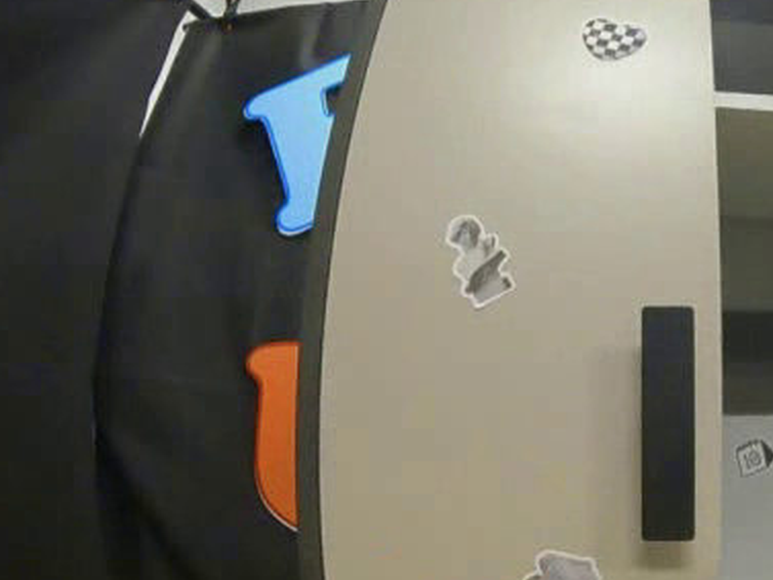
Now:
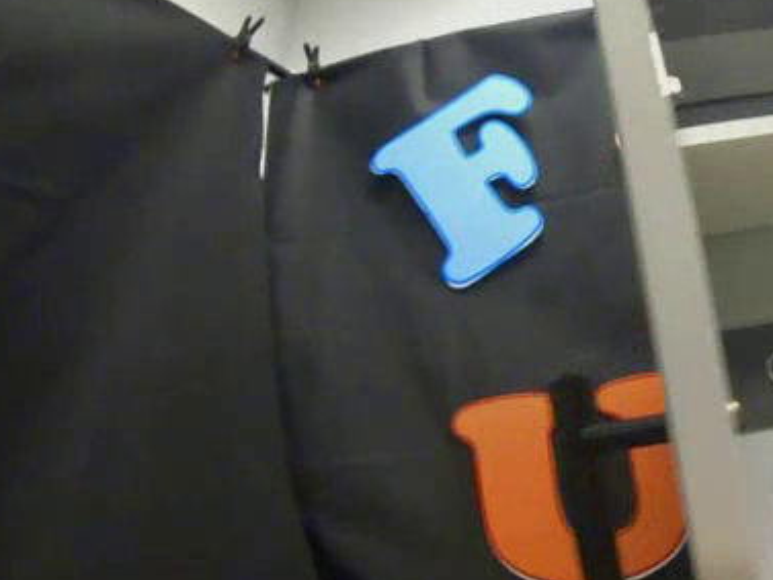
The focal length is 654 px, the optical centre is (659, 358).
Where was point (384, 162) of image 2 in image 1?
[256, 109]
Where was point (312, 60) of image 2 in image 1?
[231, 7]
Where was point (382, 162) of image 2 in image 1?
[254, 109]
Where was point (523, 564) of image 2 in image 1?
[274, 502]
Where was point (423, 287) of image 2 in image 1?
[257, 229]
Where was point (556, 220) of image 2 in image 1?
hidden
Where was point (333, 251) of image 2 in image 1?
[190, 182]
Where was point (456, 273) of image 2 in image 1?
[287, 221]
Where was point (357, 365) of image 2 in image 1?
[180, 291]
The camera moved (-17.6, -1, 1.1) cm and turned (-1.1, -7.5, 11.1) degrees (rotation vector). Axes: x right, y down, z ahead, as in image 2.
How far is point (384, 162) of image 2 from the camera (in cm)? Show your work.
Same point in image 1: (256, 109)
Lens distortion: too large to triangulate
Estimated depth ≈ 85.9 cm
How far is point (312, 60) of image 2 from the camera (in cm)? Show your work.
Same point in image 1: (231, 7)
Lens distortion: too large to triangulate
Estimated depth ≈ 88.7 cm
